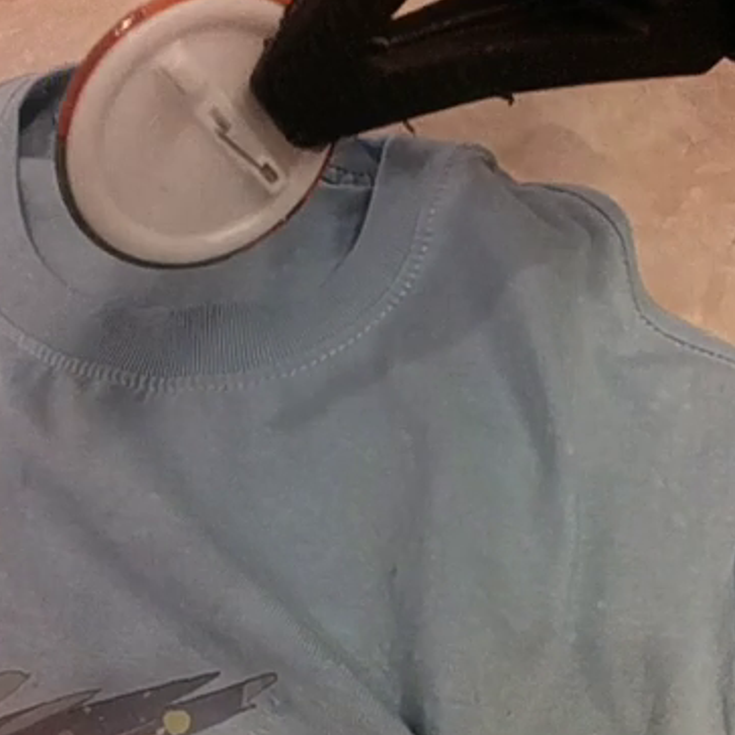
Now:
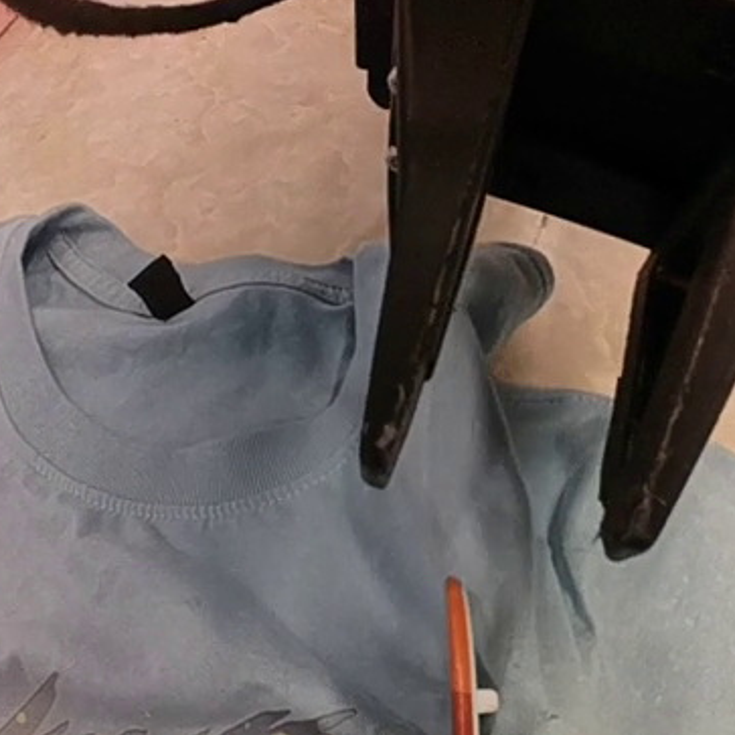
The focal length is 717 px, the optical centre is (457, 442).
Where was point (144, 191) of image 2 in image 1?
hidden
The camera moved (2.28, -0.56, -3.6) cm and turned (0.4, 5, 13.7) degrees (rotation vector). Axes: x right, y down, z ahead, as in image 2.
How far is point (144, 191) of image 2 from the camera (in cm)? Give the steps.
Match in image 1: hidden, so can't triangulate
Depth by eye ≈ 26.2 cm
